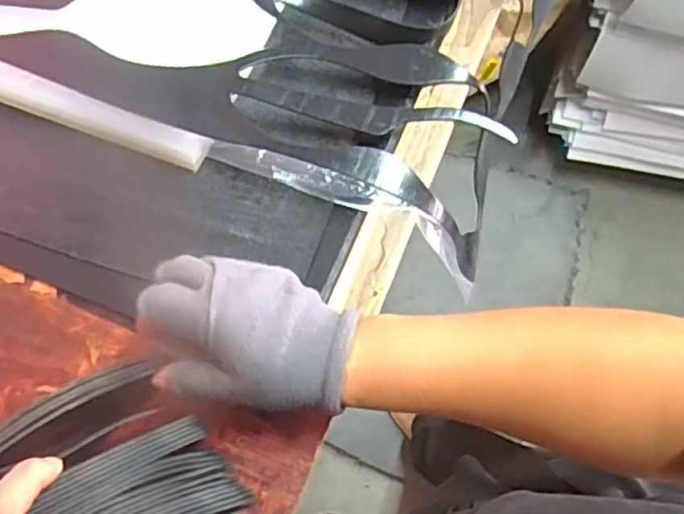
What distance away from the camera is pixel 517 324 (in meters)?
0.31

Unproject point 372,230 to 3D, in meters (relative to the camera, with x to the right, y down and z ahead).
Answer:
(0.021, -0.018, 0.441)

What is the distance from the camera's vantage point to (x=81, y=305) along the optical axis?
1.439 ft

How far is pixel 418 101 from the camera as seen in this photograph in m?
0.48

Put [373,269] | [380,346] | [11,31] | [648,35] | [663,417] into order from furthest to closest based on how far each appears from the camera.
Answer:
[648,35] > [11,31] > [373,269] > [380,346] > [663,417]

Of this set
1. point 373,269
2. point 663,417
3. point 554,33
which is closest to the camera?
point 663,417

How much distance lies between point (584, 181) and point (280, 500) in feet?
4.17

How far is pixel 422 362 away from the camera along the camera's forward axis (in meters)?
0.32

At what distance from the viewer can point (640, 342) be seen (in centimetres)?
28.6

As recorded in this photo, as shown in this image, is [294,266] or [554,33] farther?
[554,33]

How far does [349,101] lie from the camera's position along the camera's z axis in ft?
1.62

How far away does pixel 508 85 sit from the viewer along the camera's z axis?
0.62 metres

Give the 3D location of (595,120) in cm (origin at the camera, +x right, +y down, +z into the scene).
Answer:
(53.4, -28.7, 134.8)

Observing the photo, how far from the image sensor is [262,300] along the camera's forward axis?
34.0 cm

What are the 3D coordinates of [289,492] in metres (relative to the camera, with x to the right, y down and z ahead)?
(-0.033, 0.146, 0.397)

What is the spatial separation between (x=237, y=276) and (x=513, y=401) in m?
0.16

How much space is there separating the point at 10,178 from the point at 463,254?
1.137 ft

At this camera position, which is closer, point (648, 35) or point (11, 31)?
point (11, 31)

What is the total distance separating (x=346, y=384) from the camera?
328 mm

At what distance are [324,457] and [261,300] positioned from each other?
0.99 meters

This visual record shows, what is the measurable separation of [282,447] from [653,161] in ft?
4.12

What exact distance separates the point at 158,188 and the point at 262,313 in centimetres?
17.7
